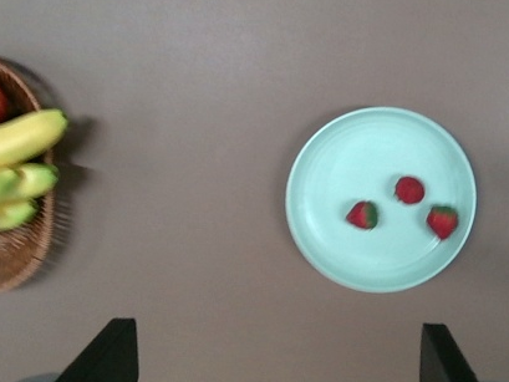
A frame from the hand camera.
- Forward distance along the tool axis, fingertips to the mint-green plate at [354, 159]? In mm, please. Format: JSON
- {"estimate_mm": 367}
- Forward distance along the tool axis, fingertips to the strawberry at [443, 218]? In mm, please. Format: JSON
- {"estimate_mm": 328}
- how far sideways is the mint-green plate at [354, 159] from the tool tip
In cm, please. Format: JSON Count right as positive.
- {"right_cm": 5.7}
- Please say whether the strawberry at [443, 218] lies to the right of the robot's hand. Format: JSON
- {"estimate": true}
